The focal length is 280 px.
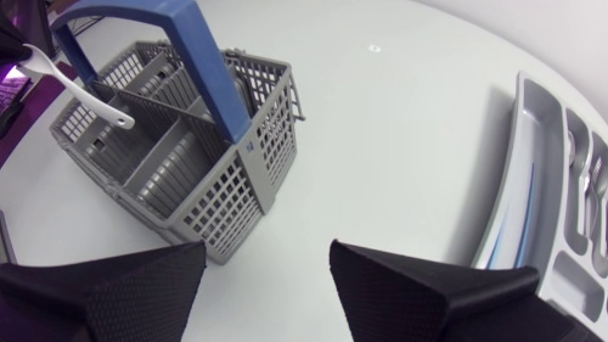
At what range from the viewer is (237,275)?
23.3cm

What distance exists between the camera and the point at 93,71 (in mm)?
224

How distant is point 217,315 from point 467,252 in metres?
0.245

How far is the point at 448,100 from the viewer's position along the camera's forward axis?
1.107ft

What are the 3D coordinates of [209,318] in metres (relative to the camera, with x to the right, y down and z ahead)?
(-0.081, 0.133, 0.212)

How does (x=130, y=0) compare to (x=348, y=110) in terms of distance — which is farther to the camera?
(x=348, y=110)

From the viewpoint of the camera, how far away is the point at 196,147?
0.685 ft

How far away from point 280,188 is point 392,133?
0.476ft

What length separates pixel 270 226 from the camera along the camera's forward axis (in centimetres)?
25.8

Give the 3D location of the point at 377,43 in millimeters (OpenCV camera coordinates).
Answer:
(126, -210, 413)

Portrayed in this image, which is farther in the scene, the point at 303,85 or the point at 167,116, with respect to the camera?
the point at 303,85

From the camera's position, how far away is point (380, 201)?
0.267 meters

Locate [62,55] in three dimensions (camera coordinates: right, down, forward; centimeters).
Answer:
(-75.6, -38.4, 57.3)

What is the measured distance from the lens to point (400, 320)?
61 mm

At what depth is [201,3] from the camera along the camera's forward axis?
56.9 centimetres

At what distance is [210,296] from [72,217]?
235 mm

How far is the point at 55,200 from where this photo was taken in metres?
0.286

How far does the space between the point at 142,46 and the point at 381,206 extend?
0.319m

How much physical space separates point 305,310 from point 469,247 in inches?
6.73

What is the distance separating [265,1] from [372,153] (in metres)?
0.451

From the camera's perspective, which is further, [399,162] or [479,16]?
[479,16]

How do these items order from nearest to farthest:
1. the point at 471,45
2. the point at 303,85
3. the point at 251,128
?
the point at 251,128 → the point at 303,85 → the point at 471,45

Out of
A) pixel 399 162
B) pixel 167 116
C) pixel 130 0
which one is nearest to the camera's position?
pixel 130 0
